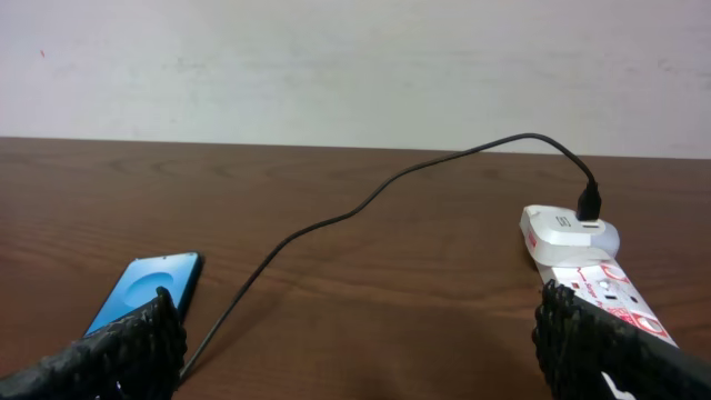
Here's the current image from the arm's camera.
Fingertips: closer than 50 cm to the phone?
Yes.
